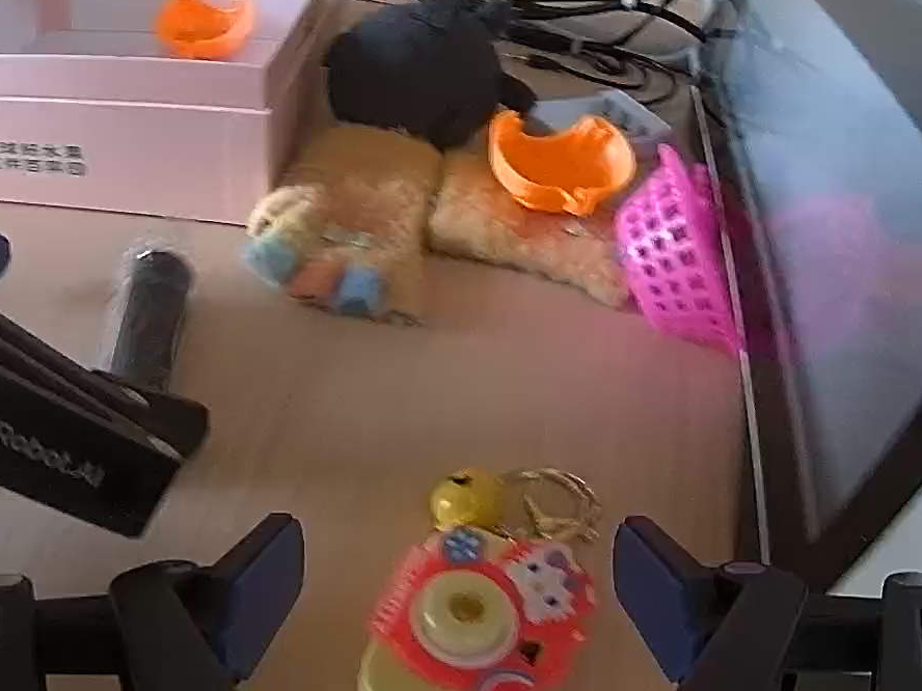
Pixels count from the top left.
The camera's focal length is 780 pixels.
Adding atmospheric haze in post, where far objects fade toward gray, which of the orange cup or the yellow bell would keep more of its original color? The yellow bell
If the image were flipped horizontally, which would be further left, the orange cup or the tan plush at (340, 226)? The orange cup
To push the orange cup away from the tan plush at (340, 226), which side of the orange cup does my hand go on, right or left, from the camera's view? Left
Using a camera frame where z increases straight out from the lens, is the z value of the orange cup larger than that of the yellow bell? Yes
